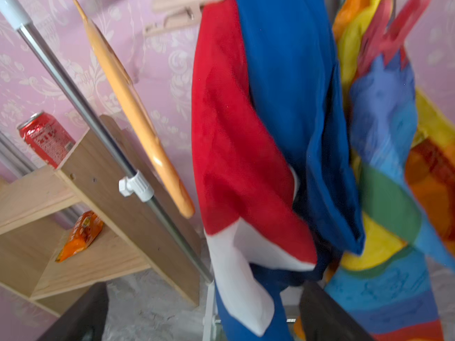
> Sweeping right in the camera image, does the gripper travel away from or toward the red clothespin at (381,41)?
toward
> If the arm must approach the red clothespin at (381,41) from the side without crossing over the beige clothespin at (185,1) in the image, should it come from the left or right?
right
